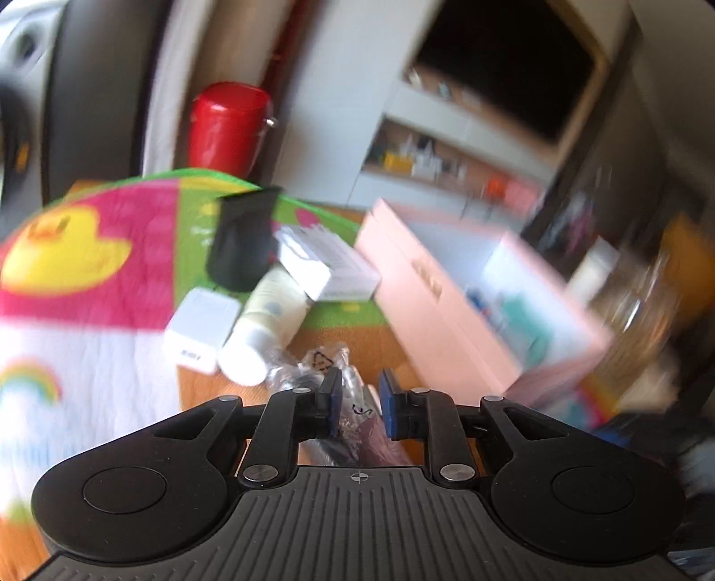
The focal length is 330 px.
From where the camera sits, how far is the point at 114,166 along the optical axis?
79.0cm

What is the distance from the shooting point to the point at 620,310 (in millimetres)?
565

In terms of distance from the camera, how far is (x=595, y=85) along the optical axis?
75.04 inches

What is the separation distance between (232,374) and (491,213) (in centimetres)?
249.8

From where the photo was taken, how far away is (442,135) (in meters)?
1.748

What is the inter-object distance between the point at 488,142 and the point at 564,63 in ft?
3.458

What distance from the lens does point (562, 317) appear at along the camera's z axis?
31.6 cm

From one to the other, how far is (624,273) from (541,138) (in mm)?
2168

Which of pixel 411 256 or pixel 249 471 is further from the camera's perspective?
pixel 411 256

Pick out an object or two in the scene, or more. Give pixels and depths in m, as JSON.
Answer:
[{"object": "colourful duck-print play mat", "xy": [90, 250], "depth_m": 0.191}, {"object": "white carton", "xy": [326, 268], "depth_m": 0.227}, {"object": "red canister", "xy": [228, 125], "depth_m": 0.851}, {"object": "white adapter", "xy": [203, 331], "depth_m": 0.168}, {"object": "white bottle", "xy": [262, 331], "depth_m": 0.177}, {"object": "black pouch", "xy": [244, 242], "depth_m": 0.215}]

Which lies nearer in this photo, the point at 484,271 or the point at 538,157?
the point at 484,271

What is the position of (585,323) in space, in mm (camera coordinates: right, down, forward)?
(238, 31, 290)

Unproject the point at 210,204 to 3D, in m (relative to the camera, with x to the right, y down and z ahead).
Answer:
(-0.147, -0.089, 0.303)

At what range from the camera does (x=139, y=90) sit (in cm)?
67.7

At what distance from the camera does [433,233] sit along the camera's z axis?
34.1cm

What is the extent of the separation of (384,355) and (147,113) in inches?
39.34

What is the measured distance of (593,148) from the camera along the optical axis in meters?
2.381

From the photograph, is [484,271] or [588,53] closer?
[484,271]
